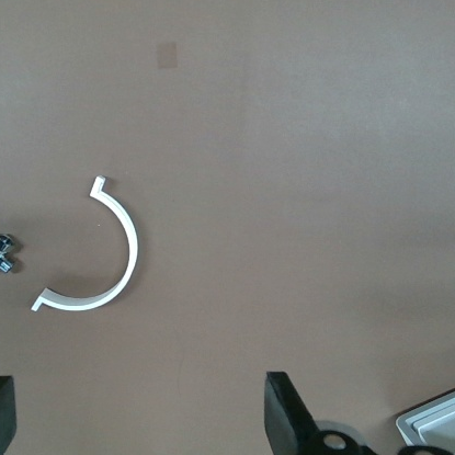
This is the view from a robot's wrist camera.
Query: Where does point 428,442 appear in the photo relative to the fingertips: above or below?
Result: Point 428,442 appears below the fingertips in the photo.
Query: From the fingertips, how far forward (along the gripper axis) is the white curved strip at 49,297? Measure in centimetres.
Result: Roughly 37.9 centimetres ahead of the tips.
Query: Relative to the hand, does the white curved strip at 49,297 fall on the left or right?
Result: Looks like left.
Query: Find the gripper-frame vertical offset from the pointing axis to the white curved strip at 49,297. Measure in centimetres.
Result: The gripper should go 6.8 centimetres down.
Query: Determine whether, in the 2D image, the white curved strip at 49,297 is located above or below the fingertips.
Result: The white curved strip at 49,297 appears above the fingertips in the 2D image.
